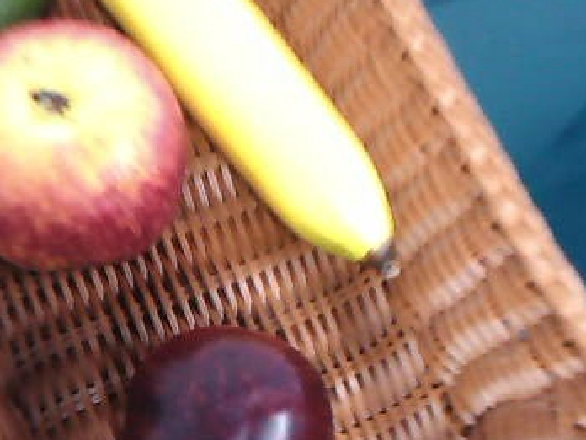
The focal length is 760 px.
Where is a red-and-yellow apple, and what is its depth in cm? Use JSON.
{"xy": [61, 142], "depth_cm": 19.9}
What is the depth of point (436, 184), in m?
0.245
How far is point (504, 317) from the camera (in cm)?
23.7
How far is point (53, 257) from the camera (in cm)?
21.8
